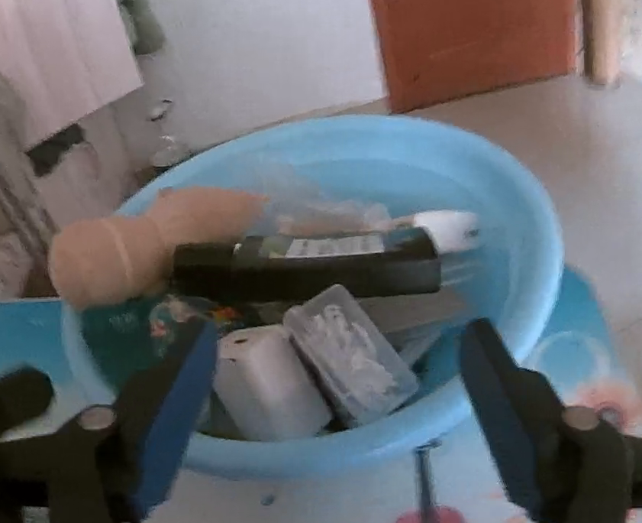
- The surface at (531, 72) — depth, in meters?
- 1.65 meters.
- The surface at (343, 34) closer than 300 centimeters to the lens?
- Yes.
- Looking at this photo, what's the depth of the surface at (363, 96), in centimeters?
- 161 centimeters.
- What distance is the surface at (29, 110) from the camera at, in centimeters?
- 81 centimeters.
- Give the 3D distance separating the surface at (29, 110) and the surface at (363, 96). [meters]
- 1.15 meters.
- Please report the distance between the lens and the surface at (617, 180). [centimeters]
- 115 centimeters.
